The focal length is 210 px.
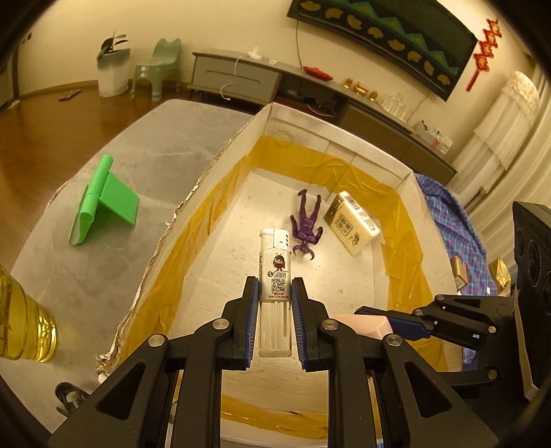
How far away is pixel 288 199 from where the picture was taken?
0.31 meters

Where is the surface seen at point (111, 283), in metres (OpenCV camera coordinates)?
(-0.169, 0.058, 0.171)

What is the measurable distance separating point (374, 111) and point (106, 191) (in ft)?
5.10

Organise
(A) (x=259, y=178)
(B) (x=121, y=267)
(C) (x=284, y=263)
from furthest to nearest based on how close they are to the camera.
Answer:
(A) (x=259, y=178)
(B) (x=121, y=267)
(C) (x=284, y=263)

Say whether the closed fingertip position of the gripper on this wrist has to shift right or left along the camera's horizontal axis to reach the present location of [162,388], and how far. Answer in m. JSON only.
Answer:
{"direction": "left", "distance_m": 0.036}

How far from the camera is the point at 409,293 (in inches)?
7.55

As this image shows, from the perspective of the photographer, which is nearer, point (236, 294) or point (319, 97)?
point (236, 294)

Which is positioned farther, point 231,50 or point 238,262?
point 231,50

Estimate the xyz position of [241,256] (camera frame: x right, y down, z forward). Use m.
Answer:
(-0.035, 0.032, 0.237)

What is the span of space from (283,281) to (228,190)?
122 millimetres

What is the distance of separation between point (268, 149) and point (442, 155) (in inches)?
75.82

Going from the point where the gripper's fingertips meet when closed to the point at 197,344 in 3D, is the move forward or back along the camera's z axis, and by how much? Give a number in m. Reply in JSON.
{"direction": "back", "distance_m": 0.066}

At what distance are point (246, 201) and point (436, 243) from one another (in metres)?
0.24

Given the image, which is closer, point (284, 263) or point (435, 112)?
point (284, 263)

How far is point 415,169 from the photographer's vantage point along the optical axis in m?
1.41

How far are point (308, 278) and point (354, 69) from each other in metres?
1.74

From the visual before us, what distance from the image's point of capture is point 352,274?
0.868 ft

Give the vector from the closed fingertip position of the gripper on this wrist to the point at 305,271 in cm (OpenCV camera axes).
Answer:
(4.0, 1.6, 11.7)

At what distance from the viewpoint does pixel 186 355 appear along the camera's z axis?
2.48 inches

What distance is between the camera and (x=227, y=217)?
0.851ft

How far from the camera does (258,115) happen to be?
0.656 feet

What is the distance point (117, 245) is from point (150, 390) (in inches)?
8.40

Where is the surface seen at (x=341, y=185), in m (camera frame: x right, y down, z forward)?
(0.104, -0.065, 0.304)

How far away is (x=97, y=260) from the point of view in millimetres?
178

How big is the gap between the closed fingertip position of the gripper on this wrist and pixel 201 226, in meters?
0.07

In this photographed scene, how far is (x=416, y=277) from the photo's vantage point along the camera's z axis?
0.19 meters

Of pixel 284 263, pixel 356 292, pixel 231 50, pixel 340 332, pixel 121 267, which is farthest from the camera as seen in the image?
pixel 231 50
